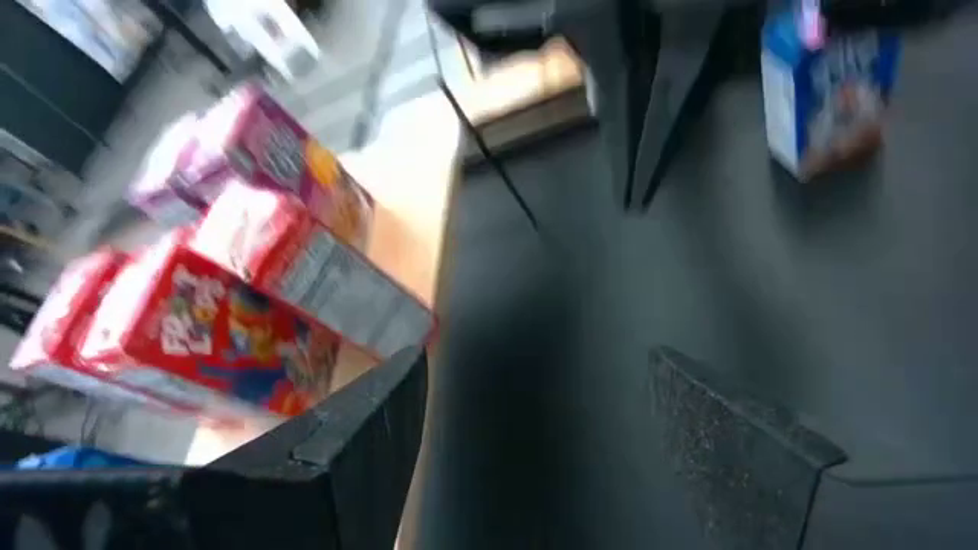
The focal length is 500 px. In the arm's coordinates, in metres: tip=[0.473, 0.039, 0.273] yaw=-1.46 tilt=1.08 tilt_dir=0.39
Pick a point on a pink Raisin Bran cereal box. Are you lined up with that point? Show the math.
Pink Raisin Bran cereal box: at (46, 356)
Going straight down, the gripper lands: below the picture
Gap right in the picture ≈ -0.264 m
Gap up in the picture ≈ 0.069 m
Picture right, in the arm's axes = (cos(yaw), sin(yaw)) = (cos(-1.46), sin(-1.46)) = (0.111, -0.994)
Picture up, in the arm's axes = (-sin(yaw), cos(yaw)) = (0.994, 0.111)
Move = gap right · picture right + gap up · picture up = -0.264 · (0.111, -0.994) + 0.069 · (0.994, 0.111) = (0.039, 0.270) m
Goal = tip + move = (0.473, 0.039) + (0.039, 0.270) = (0.512, 0.309) m
Length of the move = √(0.039² + 0.270²) = 0.273 m
Lined up (within 0.02 m)? 0.273 ≥ 0.02, so no
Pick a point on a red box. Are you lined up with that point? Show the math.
Red box: at (202, 342)
Going straight down, the gripper lands: below the picture
Gap right in the picture ≈ -0.192 m
Gap up in the picture ≈ 0.075 m
Picture right, in the arm's axes = (cos(yaw), sin(yaw)) = (cos(-1.46), sin(-1.46)) = (0.111, -0.994)
Picture up, in the arm's axes = (-sin(yaw), cos(yaw)) = (0.994, 0.111)
Move = gap right · picture right + gap up · picture up = -0.192 · (0.111, -0.994) + 0.075 · (0.994, 0.111) = (0.053, 0.199) m
Goal = tip + move = (0.473, 0.039) + (0.053, 0.199) = (0.526, 0.238) m
Length of the move = √(0.053² + 0.199²) = 0.206 m
Lined up (within 0.02 m)? 0.206 ≥ 0.02, so no
